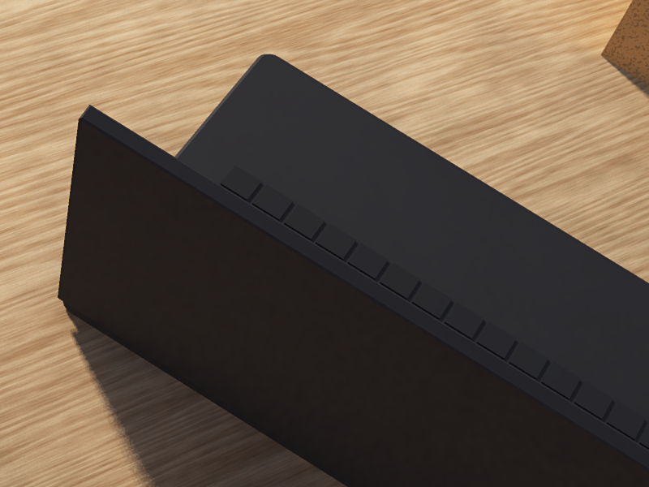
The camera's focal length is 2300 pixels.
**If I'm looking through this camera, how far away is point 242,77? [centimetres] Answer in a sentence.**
Point 242,77 sits about 121.9 centimeters away.

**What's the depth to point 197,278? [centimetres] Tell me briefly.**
98.1 centimeters.

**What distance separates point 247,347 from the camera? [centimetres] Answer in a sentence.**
Point 247,347 sits about 101.3 centimeters away.

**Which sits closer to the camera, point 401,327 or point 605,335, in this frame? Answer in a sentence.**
I'd say point 401,327.

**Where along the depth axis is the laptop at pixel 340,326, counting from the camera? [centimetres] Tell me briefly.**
Looks like 94.0 centimeters.

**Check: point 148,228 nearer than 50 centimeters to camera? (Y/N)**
N

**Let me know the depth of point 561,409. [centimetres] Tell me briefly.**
Close to 89.7 centimeters.

